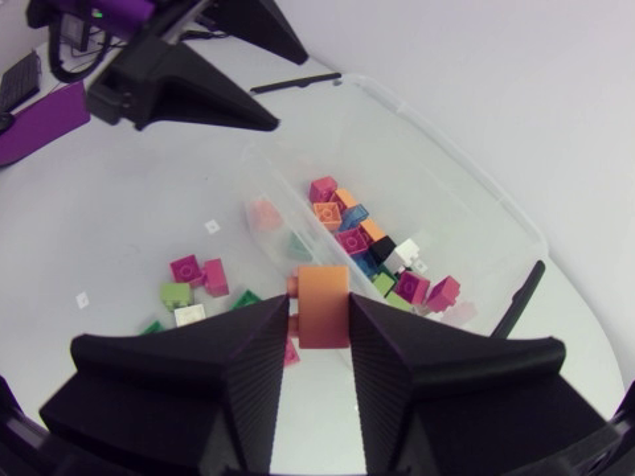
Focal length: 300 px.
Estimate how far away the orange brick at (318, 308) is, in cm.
10.7
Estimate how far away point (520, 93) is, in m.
0.406
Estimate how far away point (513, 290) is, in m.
0.199
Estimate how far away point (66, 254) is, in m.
0.292
